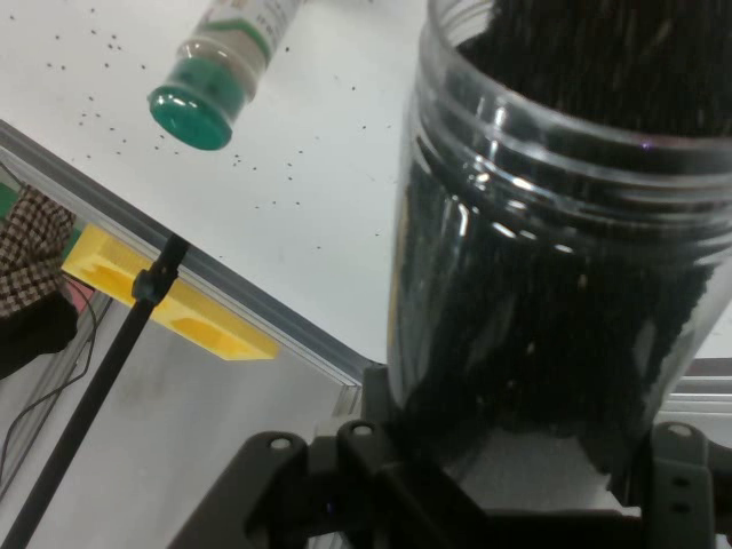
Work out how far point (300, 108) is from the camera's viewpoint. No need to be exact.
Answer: Approximately 44 centimeters
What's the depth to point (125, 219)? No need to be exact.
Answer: Approximately 86 centimeters
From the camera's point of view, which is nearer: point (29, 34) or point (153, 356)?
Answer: Point (29, 34)
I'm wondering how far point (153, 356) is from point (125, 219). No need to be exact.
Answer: Approximately 87 centimeters
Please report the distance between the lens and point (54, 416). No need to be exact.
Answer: Approximately 178 centimeters
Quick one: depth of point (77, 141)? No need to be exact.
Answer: Approximately 59 centimeters
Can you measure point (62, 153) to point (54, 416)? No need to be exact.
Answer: Approximately 135 centimeters
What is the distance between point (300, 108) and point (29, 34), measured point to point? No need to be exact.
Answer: Approximately 20 centimeters
